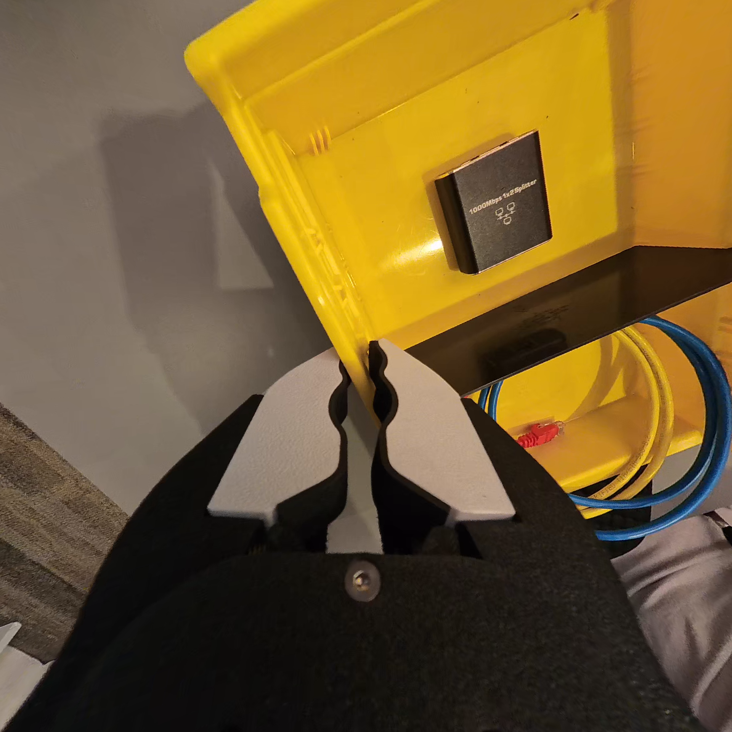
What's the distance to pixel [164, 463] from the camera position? About 246 millimeters
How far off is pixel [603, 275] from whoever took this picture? About 190 millimeters
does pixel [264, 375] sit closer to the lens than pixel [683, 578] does Yes
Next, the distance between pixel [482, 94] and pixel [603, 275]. About 125 millimeters
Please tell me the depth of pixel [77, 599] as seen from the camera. About 1421 millimeters
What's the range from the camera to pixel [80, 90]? About 148 millimeters
